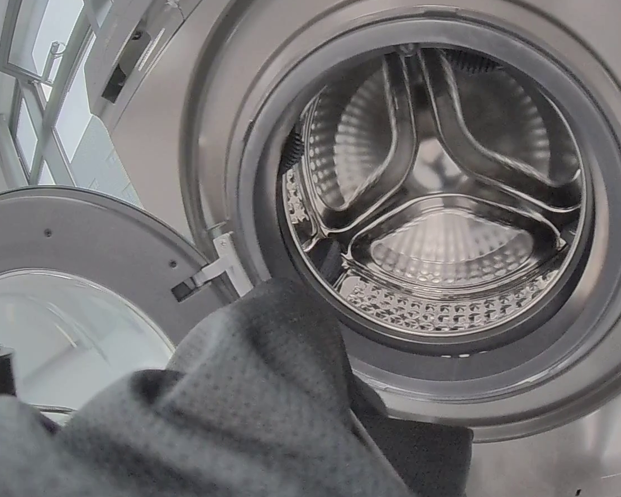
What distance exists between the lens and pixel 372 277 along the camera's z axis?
570mm

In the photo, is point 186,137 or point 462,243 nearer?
point 186,137

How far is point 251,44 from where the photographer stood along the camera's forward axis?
190 mm

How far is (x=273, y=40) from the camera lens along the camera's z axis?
0.183 metres

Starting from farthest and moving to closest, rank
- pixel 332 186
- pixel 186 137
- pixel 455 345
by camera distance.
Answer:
1. pixel 332 186
2. pixel 455 345
3. pixel 186 137

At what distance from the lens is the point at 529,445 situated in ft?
0.739

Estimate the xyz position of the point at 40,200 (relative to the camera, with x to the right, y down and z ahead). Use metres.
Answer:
(-0.257, -0.044, 0.208)

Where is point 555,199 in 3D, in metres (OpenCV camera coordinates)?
(0.388, -0.072, 0.374)

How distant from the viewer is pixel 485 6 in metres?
0.118

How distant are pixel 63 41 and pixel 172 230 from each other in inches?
91.12

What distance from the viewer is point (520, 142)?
1.203 feet

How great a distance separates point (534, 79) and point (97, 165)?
89.34 inches

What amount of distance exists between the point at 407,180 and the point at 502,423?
36.8cm

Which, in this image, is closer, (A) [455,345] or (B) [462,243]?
(A) [455,345]

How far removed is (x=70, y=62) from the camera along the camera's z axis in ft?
4.451

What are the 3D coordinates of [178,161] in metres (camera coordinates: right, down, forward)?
(-0.135, -0.089, 0.273)

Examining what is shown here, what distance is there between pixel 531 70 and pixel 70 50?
239.1 cm

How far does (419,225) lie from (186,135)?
15.86 inches

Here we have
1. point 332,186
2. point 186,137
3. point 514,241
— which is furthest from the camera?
point 332,186

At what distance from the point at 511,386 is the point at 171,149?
39.4 centimetres

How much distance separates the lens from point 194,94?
0.749 ft

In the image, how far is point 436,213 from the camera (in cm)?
47.1

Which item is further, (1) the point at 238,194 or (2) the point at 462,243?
(2) the point at 462,243
